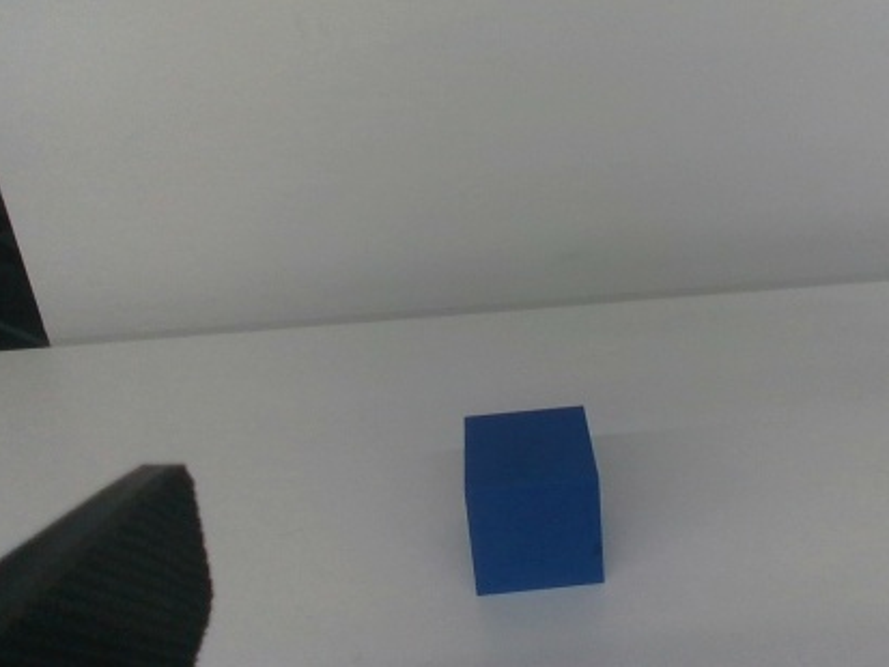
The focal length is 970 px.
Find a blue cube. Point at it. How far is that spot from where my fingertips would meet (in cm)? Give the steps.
Where the fingertips would meet: at (576, 534), depth ≈ 11.9 cm
Blue cube: at (534, 500), depth ≈ 35.4 cm
Forward = object depth - fingertip depth = 35.4 - 11.9 = 23.5 cm
Right of the fingertips ≈ -0.7 cm
Down from the fingertips ≈ 4.9 cm
Total distance = √(forward² + right² + down²) = √(23.5² + (-0.7)² + 4.9²) = 24.0 cm
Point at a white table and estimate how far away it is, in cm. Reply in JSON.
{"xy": [825, 388], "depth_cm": 49.4}
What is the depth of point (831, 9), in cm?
57.2
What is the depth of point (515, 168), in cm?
59.8
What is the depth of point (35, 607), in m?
0.09
